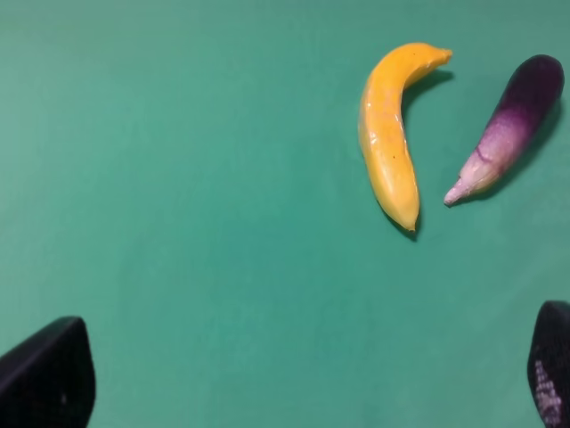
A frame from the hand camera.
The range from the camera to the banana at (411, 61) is 0.451m.
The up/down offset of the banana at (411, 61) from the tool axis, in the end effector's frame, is 0.018m up.
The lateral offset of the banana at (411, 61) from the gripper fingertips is 0.099m right.
